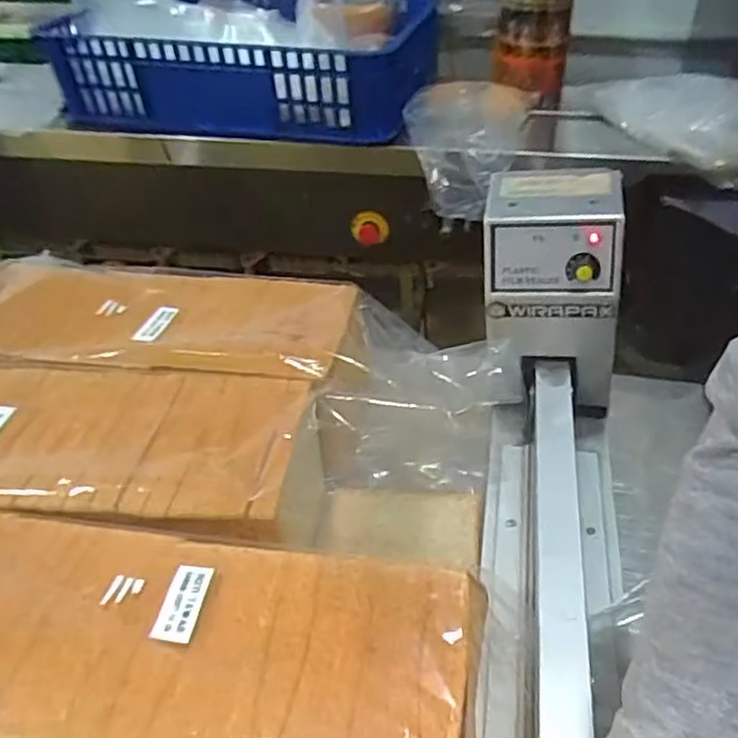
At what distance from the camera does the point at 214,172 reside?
3.969 ft

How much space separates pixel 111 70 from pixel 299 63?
319 millimetres

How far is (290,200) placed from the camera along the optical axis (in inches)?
49.27

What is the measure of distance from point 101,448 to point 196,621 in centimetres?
14.7

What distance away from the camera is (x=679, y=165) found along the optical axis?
103.0 centimetres

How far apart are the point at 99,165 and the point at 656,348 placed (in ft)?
3.429

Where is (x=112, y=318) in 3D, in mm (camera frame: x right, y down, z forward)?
(-208, -41, 562)

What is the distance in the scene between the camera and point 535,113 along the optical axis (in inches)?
44.67

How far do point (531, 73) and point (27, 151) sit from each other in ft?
2.986

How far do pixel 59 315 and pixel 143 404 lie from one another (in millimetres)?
149

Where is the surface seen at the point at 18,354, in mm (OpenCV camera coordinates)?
(-269, -11, 534)

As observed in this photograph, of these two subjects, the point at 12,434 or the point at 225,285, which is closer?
the point at 12,434

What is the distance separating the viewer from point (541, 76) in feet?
3.743

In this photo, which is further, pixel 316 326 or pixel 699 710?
pixel 316 326

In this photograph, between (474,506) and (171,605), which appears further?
(474,506)

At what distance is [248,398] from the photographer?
47.7 cm

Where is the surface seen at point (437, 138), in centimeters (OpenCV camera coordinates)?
(11.4, -37.7, 109.3)

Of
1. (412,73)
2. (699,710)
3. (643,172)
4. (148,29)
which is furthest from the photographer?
(148,29)

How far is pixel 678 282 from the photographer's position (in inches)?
42.18

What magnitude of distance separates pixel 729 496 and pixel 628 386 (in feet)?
1.438

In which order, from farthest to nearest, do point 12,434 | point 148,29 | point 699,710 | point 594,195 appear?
point 148,29 > point 594,195 > point 12,434 > point 699,710

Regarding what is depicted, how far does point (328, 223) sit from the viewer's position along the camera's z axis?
1.306m

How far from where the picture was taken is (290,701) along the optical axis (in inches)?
12.33
